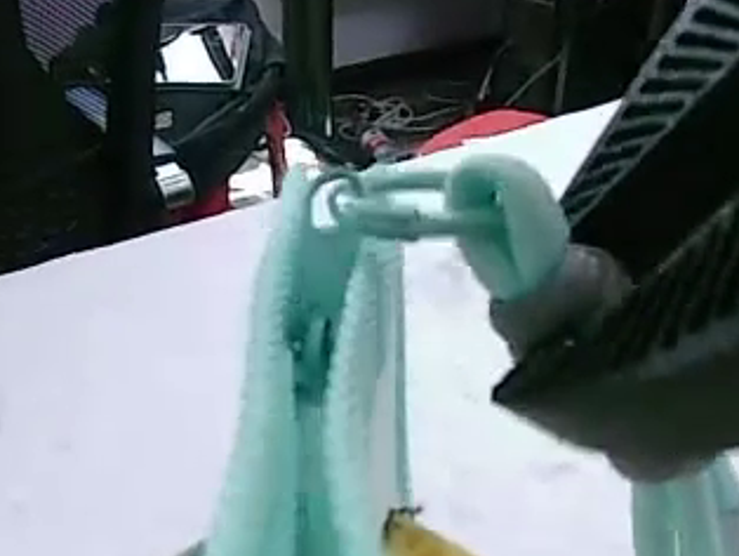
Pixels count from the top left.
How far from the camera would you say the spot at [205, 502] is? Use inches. 15.3 in
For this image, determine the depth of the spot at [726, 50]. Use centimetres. 13.3 cm
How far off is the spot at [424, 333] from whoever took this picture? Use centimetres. 48.1 cm
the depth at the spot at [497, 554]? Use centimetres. 36.3 cm
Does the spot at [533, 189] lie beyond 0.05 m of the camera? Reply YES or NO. YES
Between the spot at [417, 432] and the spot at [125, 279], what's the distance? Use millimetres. 188 mm
